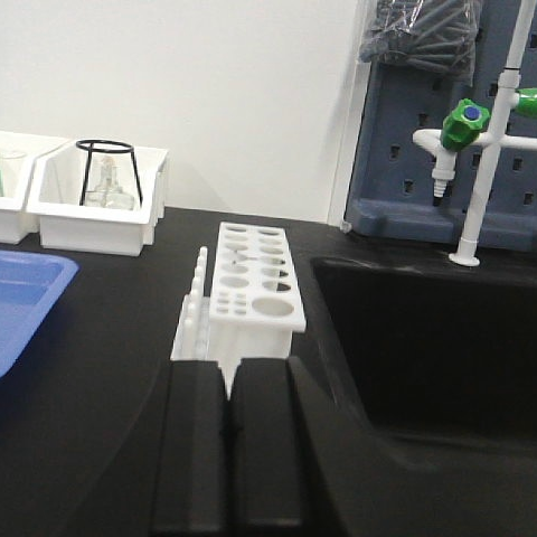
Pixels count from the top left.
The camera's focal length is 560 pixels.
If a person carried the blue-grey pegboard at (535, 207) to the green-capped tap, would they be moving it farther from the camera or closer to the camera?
closer
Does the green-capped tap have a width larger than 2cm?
yes
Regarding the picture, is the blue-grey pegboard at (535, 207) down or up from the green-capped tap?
down
